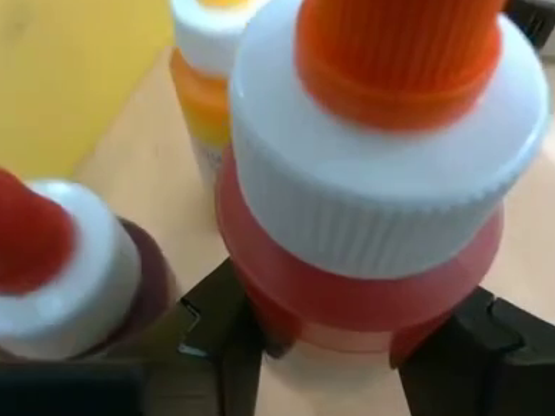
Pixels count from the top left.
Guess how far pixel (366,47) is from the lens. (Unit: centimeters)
3.8 centimeters
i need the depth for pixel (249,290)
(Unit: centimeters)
7.1 centimeters
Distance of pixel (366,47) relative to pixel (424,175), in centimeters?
1.2 centimeters
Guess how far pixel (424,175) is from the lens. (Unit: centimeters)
4.1 centimeters
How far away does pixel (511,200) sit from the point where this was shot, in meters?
0.188 meters
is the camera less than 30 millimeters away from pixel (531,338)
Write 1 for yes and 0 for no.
0
